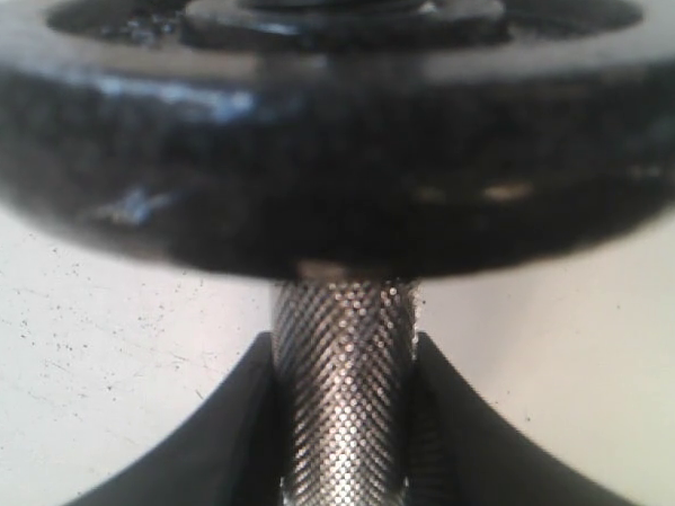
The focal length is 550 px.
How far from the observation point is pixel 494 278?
17.1 cm

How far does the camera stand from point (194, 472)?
6.5cm

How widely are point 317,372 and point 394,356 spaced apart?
0.040 ft

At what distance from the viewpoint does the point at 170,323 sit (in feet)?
0.59

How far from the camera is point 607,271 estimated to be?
6.62 inches

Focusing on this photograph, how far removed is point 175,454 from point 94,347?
130mm

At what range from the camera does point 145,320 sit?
180 millimetres

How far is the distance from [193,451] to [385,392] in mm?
31

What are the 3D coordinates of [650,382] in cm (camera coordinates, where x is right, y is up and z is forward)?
(9.6, -4.0, 17.5)

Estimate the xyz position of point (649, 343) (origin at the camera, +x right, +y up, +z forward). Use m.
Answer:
(0.095, -0.027, 0.173)

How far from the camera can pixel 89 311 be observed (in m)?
0.18

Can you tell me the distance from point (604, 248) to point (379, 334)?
0.365 ft

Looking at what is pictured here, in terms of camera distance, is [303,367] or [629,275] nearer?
[303,367]

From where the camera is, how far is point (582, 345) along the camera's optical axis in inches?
6.85

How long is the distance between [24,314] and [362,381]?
143mm

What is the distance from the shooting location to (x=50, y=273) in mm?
179

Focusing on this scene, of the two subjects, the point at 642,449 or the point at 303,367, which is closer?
the point at 303,367

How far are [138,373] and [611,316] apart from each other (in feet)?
0.49

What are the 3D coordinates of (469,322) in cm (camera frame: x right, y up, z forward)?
(4.1, -2.2, 17.4)

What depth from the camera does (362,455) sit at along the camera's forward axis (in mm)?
88
